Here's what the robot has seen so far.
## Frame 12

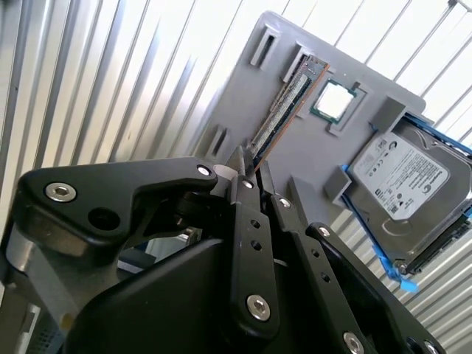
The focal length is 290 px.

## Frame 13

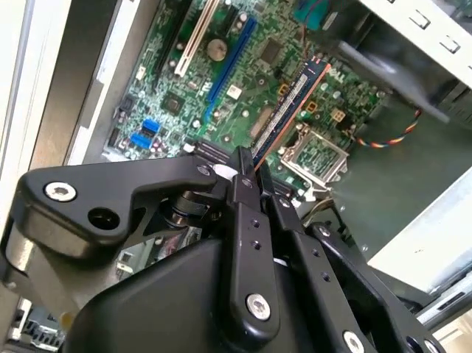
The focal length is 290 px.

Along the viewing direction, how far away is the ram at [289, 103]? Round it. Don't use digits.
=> Thirteen centimetres
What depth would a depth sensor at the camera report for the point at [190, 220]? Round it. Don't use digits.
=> Ten centimetres
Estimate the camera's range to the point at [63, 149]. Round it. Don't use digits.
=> Eighteen centimetres
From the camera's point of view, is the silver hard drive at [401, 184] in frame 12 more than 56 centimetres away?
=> No
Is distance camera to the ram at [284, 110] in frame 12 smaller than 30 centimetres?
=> Yes
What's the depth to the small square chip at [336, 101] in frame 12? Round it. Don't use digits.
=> Thirty-one centimetres
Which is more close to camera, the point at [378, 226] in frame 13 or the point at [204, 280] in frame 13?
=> The point at [204, 280] in frame 13
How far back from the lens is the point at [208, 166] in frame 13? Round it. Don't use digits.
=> Eleven centimetres
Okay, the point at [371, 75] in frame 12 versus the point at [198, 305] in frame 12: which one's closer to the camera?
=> The point at [198, 305] in frame 12
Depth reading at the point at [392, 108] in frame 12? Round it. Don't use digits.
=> Thirty centimetres
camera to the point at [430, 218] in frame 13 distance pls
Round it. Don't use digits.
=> Twenty-two centimetres
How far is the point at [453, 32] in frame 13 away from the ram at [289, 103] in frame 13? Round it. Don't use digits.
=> Nine centimetres
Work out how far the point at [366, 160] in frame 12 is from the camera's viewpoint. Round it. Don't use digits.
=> Thirty-two centimetres
